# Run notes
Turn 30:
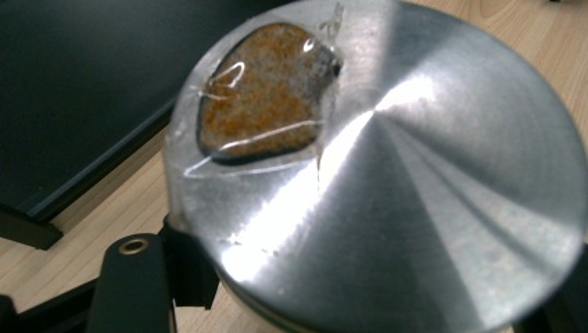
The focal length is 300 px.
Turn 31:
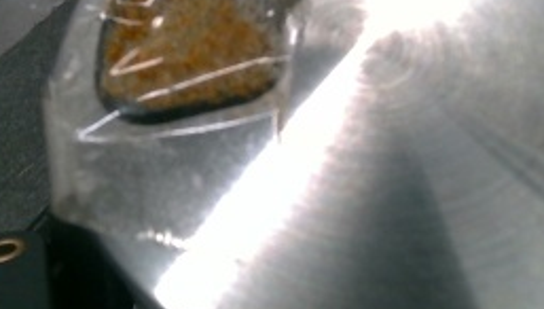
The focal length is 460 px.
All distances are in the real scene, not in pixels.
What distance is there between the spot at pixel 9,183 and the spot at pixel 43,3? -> Approx. 25.1 inches
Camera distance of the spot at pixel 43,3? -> Approx. 57.2 inches
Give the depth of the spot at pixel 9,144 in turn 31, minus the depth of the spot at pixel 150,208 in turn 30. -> 43.1 inches
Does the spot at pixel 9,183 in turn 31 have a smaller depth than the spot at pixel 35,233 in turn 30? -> No
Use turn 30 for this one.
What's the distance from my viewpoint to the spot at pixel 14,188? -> Approx. 5.8 inches
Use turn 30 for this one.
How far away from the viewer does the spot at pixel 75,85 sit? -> Approx. 7.2 inches
